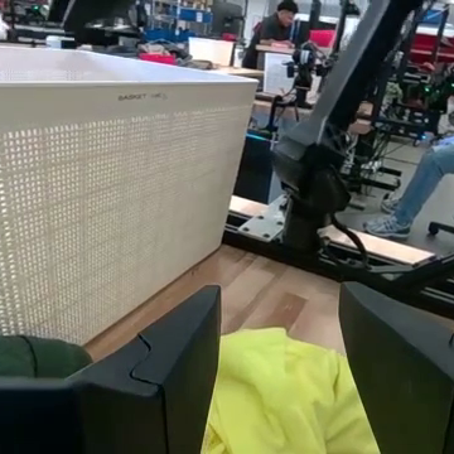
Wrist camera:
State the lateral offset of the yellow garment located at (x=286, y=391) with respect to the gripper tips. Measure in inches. right 0.9
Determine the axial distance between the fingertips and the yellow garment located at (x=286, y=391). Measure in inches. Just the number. 5.2
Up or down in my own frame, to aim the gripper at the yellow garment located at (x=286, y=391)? down
